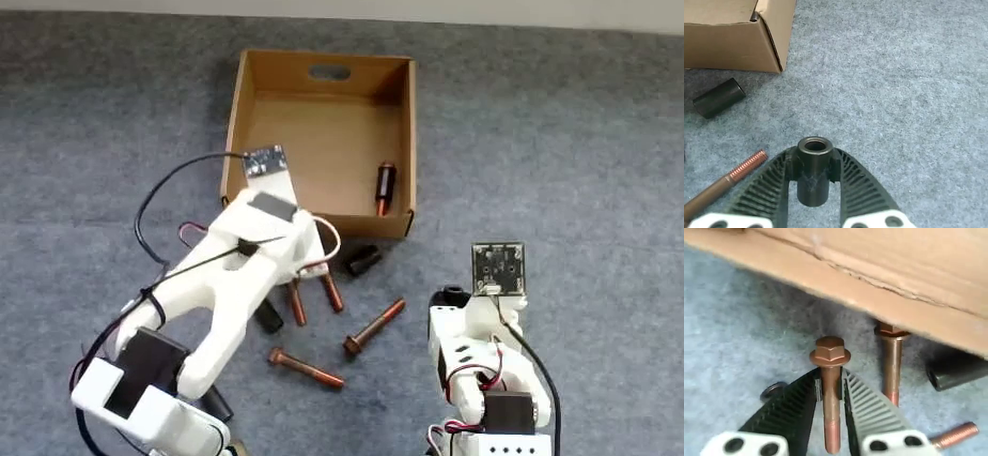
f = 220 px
So how far away from us is the black sleeve located at x=813, y=178 in this picture? Measure in centimetres. Just the number.
Answer: 10.8
Which one is closer to the lens, point x=955, y=39 or point x=703, y=107, in this image?
Answer: point x=703, y=107
Is the gap between the camera and point x=808, y=134 smaller than 10 cm? Reply YES or NO.
Answer: NO
